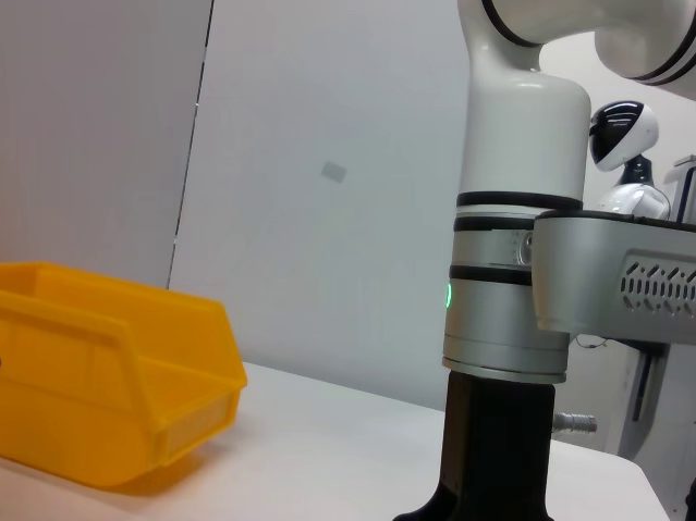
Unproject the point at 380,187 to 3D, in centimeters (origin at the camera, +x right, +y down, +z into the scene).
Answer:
(4.2, -9.3, 84.8)

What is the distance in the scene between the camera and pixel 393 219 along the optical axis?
33.37 inches

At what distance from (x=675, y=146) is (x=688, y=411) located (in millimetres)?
863

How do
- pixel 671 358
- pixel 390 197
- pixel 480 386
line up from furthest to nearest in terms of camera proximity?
pixel 671 358 → pixel 390 197 → pixel 480 386

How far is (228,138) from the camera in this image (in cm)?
87.4

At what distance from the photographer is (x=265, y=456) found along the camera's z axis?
0.566 metres

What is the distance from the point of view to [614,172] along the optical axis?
7.305 feet

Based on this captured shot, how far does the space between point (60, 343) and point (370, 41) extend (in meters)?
0.558

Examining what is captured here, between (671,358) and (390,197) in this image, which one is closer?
(390,197)

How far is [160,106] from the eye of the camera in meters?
0.792

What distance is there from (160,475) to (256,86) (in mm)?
536

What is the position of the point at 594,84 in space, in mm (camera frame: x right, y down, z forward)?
(817, -587, 2235)

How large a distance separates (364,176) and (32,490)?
1.767 feet

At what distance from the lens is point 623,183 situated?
2003 millimetres

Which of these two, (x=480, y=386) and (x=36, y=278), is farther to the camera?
(x=36, y=278)

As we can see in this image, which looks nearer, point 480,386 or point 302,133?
point 480,386

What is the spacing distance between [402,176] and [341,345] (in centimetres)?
23.3

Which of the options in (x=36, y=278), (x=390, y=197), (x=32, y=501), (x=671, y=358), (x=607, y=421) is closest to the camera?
(x=32, y=501)

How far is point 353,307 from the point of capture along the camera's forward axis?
86.3 cm

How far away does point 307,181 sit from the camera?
862 mm

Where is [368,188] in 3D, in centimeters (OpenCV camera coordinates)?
(2.7, -9.2, 85.0)

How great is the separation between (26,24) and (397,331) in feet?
1.744

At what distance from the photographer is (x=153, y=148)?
0.795 m
